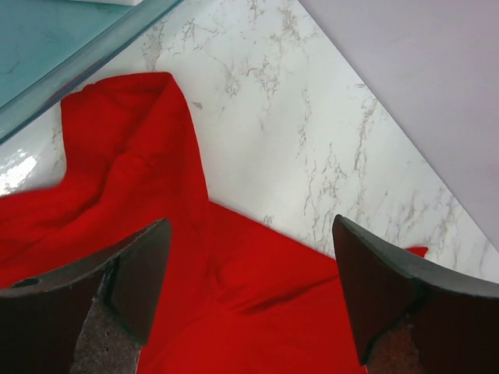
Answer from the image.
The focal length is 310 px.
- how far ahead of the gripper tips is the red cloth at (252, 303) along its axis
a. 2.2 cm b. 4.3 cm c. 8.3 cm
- b. 4.3 cm
